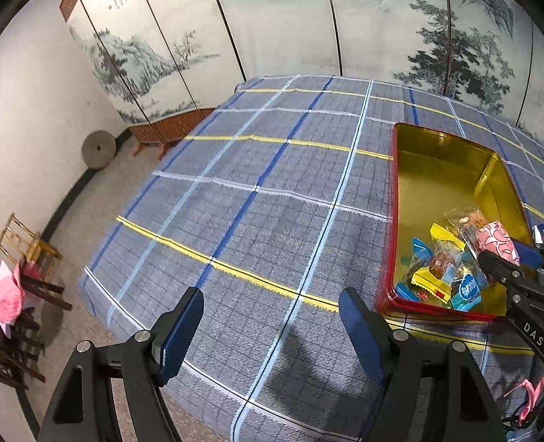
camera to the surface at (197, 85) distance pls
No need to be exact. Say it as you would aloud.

one thousand one hundred sixty-seven millimetres

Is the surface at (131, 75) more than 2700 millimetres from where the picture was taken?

no

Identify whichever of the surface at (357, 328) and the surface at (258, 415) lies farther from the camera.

the surface at (258, 415)

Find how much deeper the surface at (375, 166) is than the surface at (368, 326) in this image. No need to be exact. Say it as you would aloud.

one hundred ninety-three millimetres

